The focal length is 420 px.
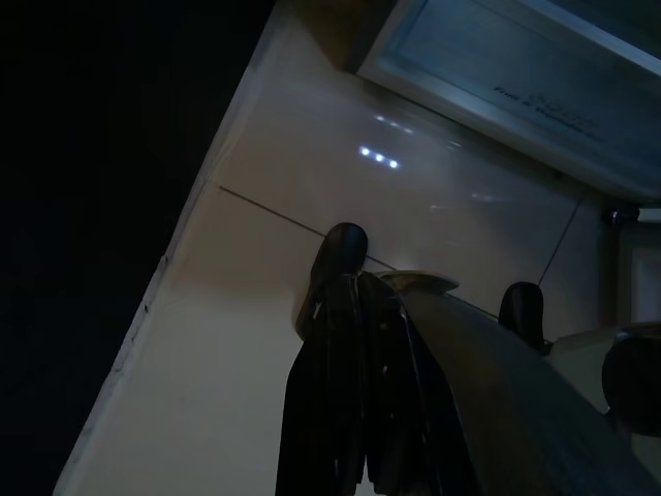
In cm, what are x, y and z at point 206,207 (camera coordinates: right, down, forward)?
(-17.6, -5.4, 57.7)

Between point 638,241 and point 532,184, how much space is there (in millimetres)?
158

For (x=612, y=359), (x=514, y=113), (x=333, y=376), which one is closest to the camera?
(x=333, y=376)

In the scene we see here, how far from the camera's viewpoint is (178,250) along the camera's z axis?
57.4cm

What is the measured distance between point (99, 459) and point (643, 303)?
77.1cm

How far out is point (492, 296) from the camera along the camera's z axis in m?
0.639

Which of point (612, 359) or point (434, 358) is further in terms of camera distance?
point (612, 359)

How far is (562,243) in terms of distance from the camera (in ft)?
2.108

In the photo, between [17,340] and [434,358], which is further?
[17,340]

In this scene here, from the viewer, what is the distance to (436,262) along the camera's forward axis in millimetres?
623

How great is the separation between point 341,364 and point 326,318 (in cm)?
1.3

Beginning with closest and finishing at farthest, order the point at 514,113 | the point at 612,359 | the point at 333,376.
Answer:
the point at 333,376
the point at 612,359
the point at 514,113

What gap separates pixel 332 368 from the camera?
0.073 metres

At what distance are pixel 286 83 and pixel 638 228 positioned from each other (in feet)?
1.729

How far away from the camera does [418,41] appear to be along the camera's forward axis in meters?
0.432

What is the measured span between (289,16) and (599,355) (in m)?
0.542

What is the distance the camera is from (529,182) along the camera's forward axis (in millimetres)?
622

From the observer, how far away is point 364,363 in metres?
0.074

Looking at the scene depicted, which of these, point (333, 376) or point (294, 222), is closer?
point (333, 376)

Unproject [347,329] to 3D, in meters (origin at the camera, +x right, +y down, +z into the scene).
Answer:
(0.003, 0.016, 0.080)

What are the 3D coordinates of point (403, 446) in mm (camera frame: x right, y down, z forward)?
(11, 32, 66)

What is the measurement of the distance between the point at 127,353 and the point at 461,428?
1.968 feet

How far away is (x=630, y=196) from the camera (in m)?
0.578
